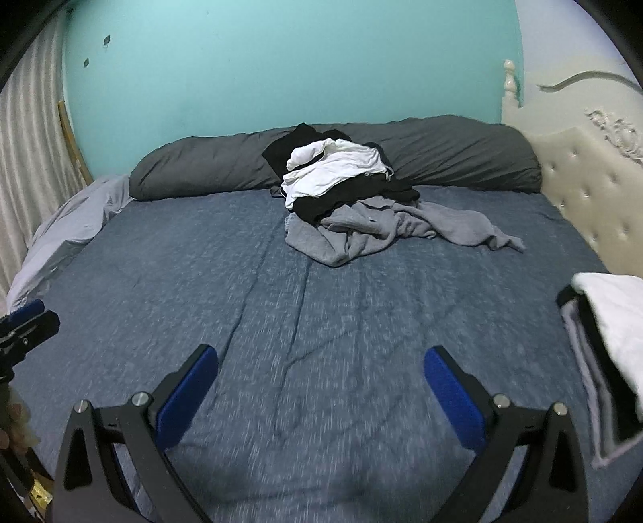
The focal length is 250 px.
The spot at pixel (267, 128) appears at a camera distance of 101.0 centimeters.
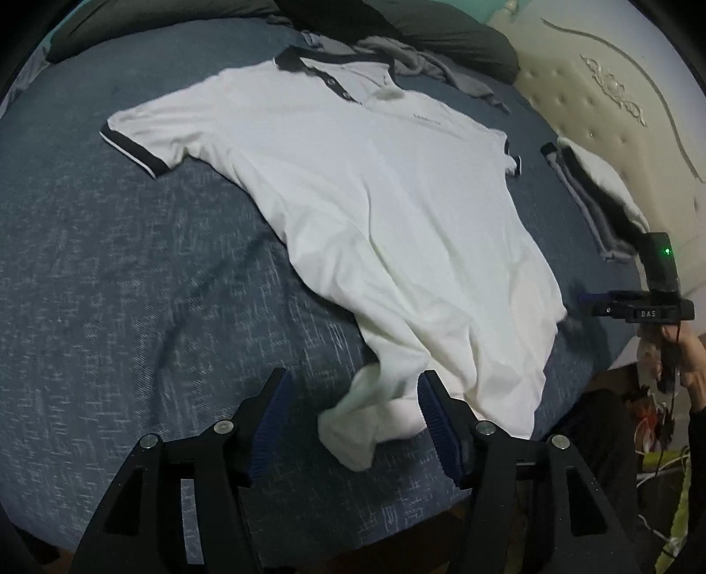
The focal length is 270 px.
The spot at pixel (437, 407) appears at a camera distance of 8.7 centimeters.
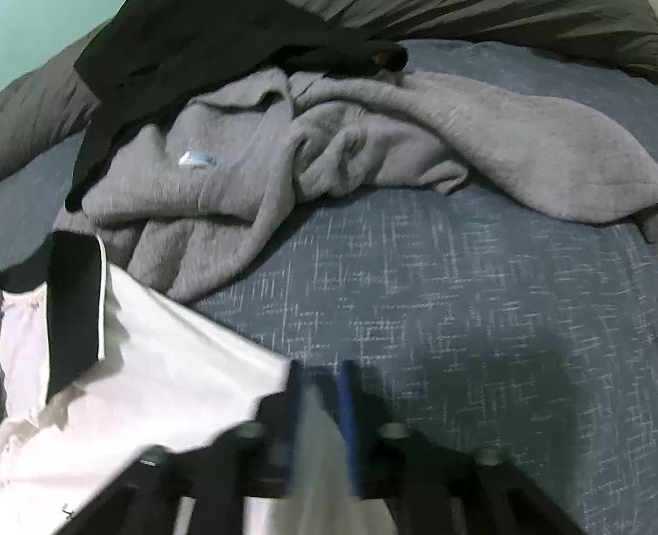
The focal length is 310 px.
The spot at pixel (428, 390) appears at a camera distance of 12.3 centimeters.
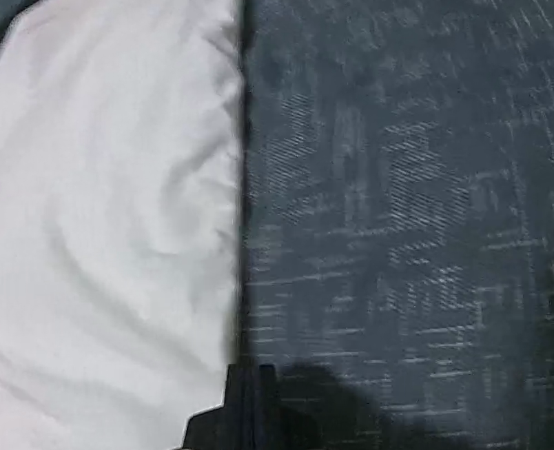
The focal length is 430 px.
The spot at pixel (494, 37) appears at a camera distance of 13.5 centimeters.
